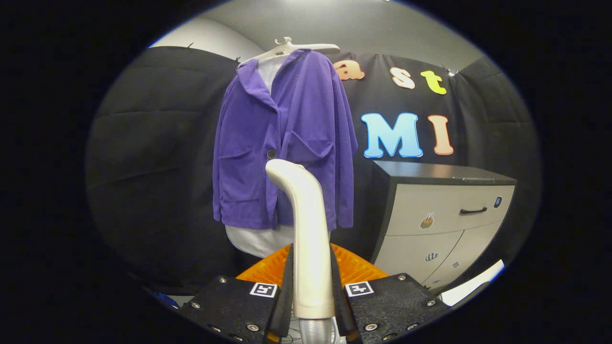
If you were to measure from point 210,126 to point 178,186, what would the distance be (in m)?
0.463

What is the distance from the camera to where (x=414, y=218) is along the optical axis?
0.283 meters

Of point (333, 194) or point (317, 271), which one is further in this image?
point (333, 194)

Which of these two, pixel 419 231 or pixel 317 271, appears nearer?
pixel 317 271

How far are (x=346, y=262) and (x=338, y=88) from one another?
0.399 m

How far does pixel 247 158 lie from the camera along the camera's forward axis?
36.3 centimetres

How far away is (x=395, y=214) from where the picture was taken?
294mm

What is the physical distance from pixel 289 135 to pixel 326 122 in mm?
90

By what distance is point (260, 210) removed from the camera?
36.6 cm

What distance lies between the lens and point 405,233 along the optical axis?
11.76 inches

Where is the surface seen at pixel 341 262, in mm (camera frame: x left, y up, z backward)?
(-23, -74, -102)

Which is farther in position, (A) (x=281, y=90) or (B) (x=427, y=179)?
(A) (x=281, y=90)

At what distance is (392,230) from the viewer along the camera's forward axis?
0.307m

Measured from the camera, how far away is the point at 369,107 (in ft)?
2.609

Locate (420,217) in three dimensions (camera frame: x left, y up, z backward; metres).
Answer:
(-0.243, -0.101, -0.279)

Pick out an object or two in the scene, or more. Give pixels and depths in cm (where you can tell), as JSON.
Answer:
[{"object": "white hanger", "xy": [291, 48]}, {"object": "purple corduroy jacket", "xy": [282, 143], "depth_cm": 33.3}, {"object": "cabinet", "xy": [444, 215]}, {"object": "cream garment steamer", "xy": [306, 215], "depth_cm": 12.9}, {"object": "white shirt", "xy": [260, 241], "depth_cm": 38.8}]

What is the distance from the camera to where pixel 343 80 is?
2.687 ft

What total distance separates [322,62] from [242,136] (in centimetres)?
31.4
